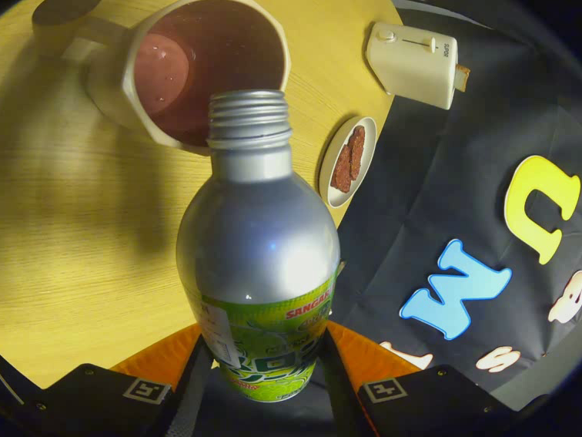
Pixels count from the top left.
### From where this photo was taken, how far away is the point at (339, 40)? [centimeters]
I'd estimate 30.1 cm.

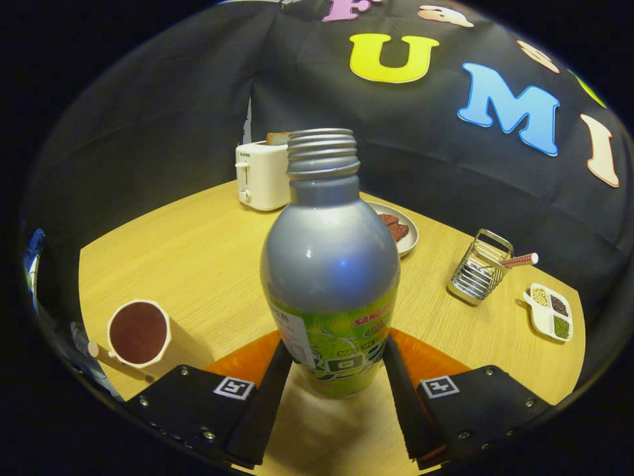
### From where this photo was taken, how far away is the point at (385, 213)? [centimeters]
I'd estimate 45.1 cm.

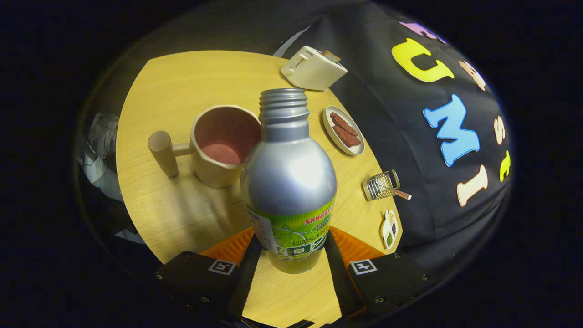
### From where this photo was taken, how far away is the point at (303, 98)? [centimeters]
I'd estimate 7.4 cm.

